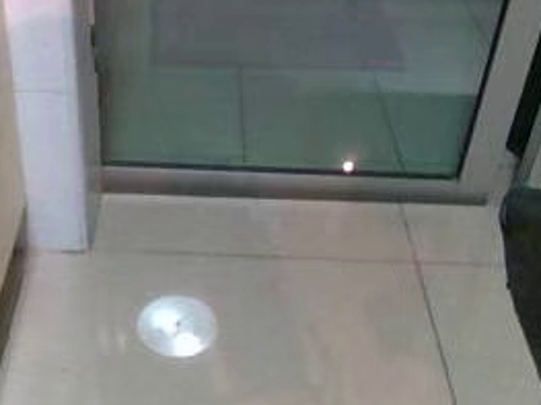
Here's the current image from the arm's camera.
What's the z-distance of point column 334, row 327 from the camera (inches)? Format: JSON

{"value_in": 40.8}

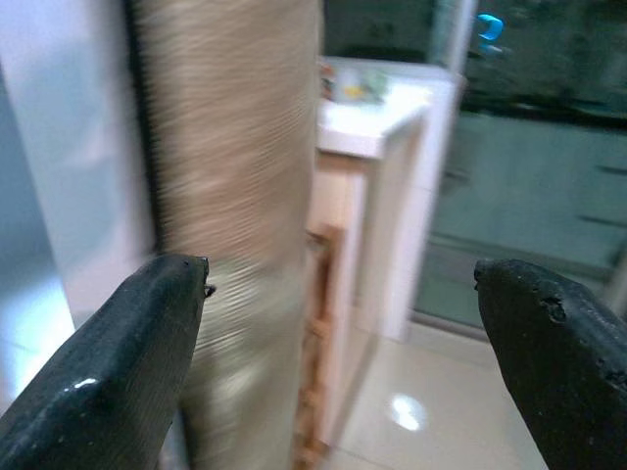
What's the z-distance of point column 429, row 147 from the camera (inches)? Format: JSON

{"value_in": 41.5}

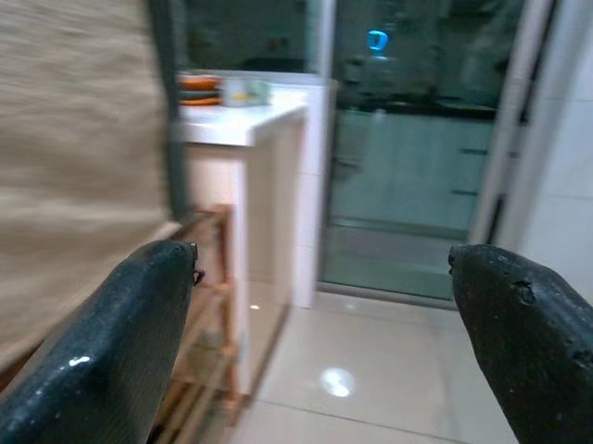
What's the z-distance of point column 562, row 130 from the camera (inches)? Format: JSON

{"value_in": 38.9}

